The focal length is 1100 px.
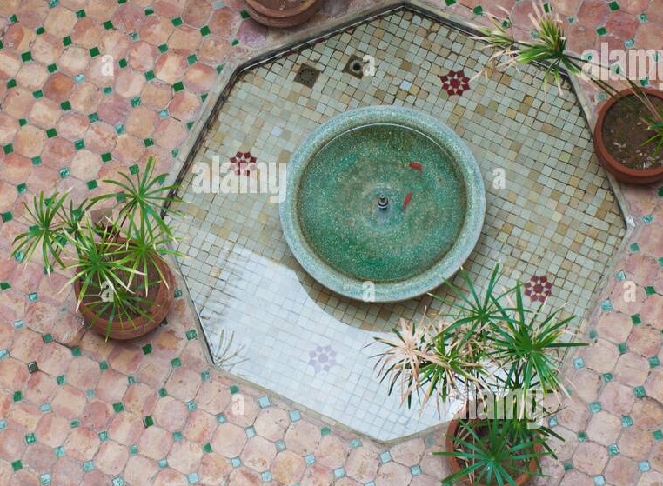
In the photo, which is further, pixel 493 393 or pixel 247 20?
pixel 247 20

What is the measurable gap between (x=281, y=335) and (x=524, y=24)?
3.14m

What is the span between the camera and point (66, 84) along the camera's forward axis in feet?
28.2

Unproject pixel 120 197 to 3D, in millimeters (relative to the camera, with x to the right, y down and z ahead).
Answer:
(-1620, -347, 8333)

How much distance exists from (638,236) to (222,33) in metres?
3.59

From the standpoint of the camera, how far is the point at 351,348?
27.6 ft

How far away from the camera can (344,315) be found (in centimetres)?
847

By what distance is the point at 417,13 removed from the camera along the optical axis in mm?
8873

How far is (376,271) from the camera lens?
8361 mm

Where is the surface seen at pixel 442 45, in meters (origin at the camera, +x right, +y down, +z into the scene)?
(0.88, -1.58, 8.85)

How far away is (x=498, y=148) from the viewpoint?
28.6ft

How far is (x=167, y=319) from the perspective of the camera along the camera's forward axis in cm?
833

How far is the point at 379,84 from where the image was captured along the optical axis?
879 centimetres

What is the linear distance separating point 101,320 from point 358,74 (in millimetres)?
2825

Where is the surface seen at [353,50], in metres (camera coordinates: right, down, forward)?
(0.18, -1.54, 8.81)

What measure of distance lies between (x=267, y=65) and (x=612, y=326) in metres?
3.34

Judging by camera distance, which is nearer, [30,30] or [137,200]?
[137,200]

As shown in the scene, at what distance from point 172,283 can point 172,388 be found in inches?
31.4

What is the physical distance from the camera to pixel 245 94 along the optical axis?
8732 millimetres

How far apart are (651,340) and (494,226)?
1426 mm
